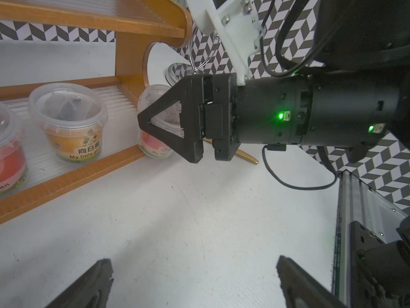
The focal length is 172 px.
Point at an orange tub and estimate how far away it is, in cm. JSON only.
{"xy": [75, 137], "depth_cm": 18.4}
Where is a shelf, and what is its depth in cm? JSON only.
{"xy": [56, 182], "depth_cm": 19.4}
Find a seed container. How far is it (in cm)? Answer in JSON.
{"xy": [153, 148], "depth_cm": 25.3}
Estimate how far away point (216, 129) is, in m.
0.146
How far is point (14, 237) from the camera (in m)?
0.169
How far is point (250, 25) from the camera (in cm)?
14.4
